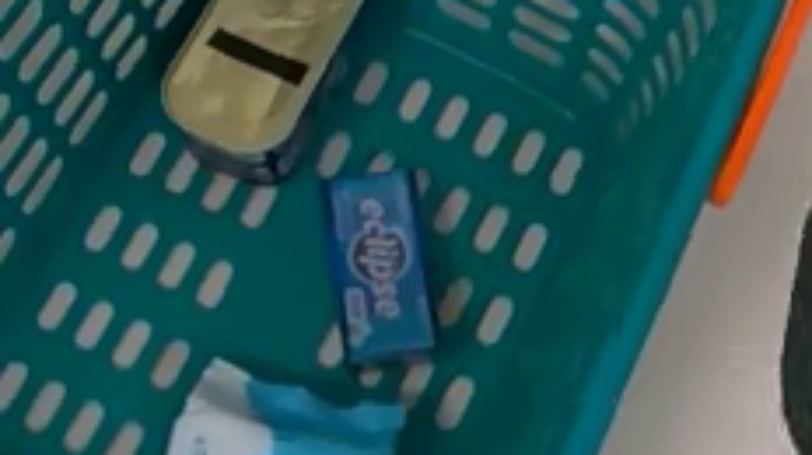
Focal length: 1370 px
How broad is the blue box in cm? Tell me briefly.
3.5 cm wide.
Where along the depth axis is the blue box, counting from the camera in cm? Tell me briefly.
The depth is 54.3 cm.
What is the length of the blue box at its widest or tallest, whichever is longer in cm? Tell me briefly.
About 7.6 cm.
